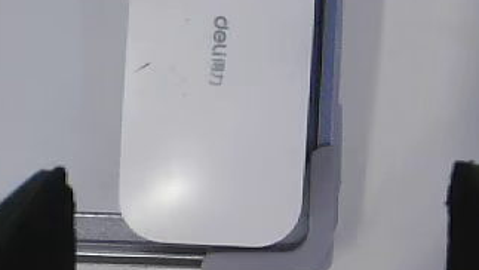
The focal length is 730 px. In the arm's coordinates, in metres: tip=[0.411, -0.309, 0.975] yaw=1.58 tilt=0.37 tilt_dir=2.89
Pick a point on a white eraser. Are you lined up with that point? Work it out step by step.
White eraser: pixel (221, 22)
Where the gripper would land: (215, 112)
Gap right in the picture ~ 0.002 m
Gap up in the picture ~ 0.029 m
Picture right, in the arm's axes = (cos(yaw), sin(yaw)) = (cos(1.58), sin(1.58)) = (-0.009, 1.000)
Picture up, in the arm's axes = (-sin(yaw), cos(yaw)) = (-1.000, -0.009)
Move = gap right * picture right + gap up * picture up = 0.002 * (-0.009, 1.000) + 0.029 * (-1.000, -0.009) = (-0.029, 0.002) m
New position = tip + move = (0.411, -0.309) + (-0.029, 0.002) = (0.382, -0.307) m
Distance to move = sqrt((-0.029)**2 + 0.002**2) = 0.029 m
Lined up (within 0.02 m)? 0.029 >= 0.02, so no
